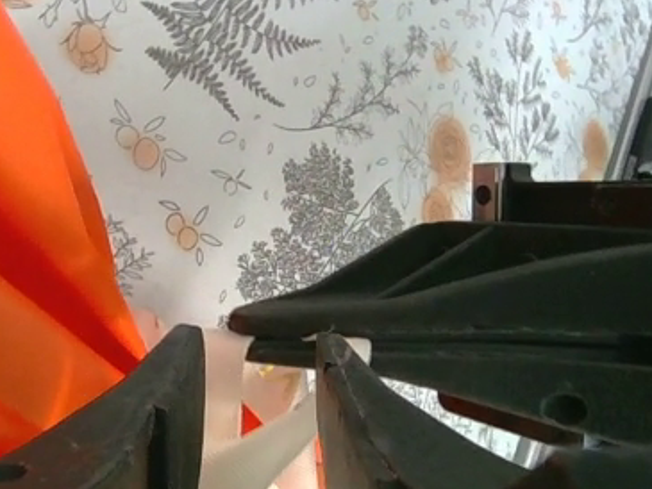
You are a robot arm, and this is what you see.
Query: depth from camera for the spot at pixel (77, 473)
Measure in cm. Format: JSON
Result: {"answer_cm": 7.2}
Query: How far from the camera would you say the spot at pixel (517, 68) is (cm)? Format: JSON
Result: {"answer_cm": 46.6}
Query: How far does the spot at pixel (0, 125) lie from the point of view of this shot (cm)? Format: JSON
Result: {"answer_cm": 15.6}
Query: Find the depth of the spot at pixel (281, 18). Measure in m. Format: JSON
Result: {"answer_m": 0.322}
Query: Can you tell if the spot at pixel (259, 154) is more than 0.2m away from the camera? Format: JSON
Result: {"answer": true}
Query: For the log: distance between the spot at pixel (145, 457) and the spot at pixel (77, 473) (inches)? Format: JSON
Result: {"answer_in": 0.4}
